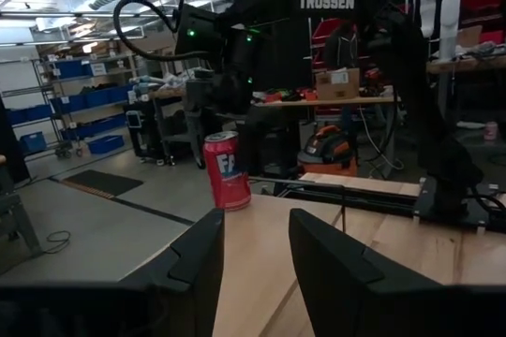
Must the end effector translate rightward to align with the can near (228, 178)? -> No
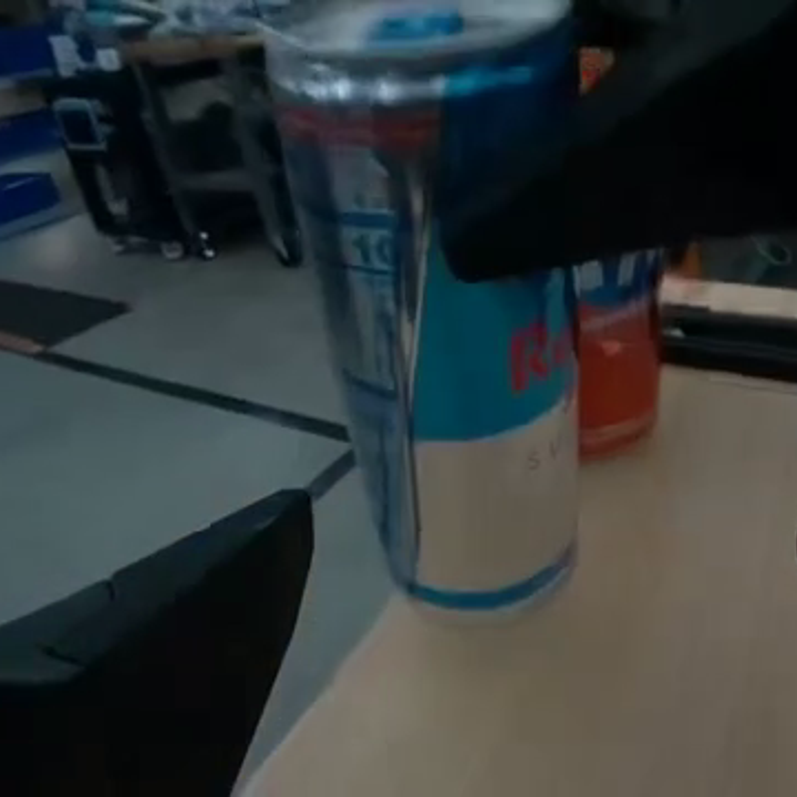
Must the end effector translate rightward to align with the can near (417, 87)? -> No
